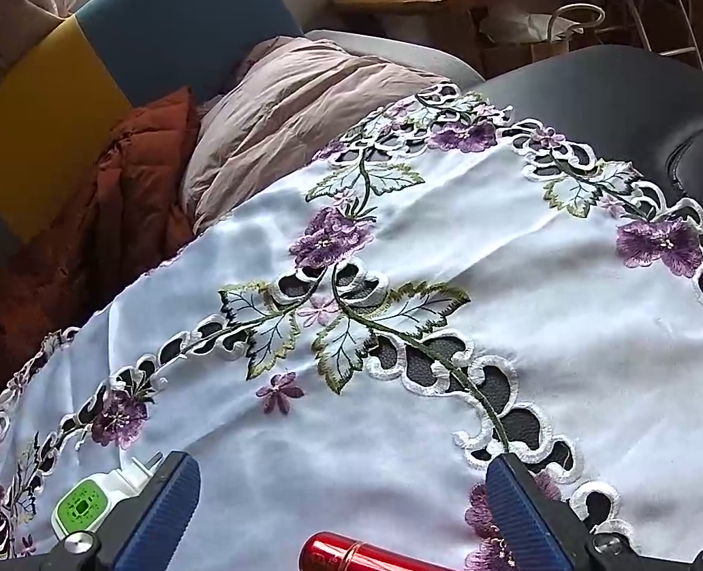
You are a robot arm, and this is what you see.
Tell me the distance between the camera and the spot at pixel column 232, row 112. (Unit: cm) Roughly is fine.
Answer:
The spot at pixel column 232, row 112 lies at roughly 56 cm from the camera.
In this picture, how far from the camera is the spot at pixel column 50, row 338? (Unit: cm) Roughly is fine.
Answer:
The camera sees the spot at pixel column 50, row 338 at a depth of 41 cm.
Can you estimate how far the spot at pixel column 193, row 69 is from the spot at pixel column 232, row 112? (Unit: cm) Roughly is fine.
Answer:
As the crow flies, the spot at pixel column 232, row 112 to the spot at pixel column 193, row 69 is 30 cm.
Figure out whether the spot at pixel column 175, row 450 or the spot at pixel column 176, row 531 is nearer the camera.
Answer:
Measured from the camera, the closer of the spot at pixel column 176, row 531 and the spot at pixel column 175, row 450 is the spot at pixel column 176, row 531.
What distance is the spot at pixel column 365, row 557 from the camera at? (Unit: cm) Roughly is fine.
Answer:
Seen from the camera, the spot at pixel column 365, row 557 lies at a depth of 14 cm.
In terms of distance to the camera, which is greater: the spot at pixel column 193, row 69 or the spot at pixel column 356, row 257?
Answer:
Between the spot at pixel column 193, row 69 and the spot at pixel column 356, row 257, the more distant from the lens is the spot at pixel column 193, row 69.
